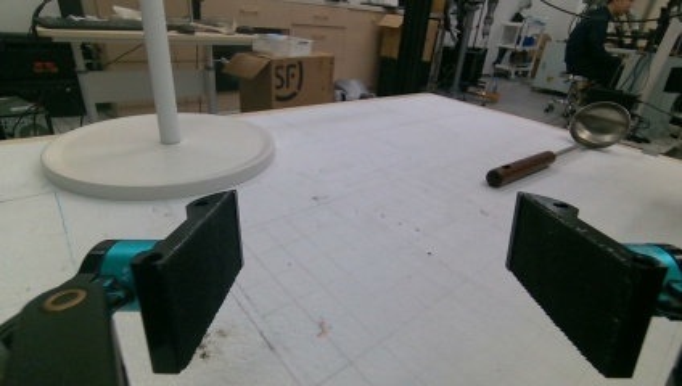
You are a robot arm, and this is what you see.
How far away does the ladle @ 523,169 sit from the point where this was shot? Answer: Approximately 372 millimetres.
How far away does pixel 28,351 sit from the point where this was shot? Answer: Approximately 48 millimetres.
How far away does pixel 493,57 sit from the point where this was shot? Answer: Approximately 4481 millimetres.
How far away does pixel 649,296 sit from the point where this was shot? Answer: Approximately 60 millimetres.
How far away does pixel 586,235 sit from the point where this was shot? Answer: Approximately 70 millimetres.
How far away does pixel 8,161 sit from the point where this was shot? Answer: Approximately 314 millimetres.
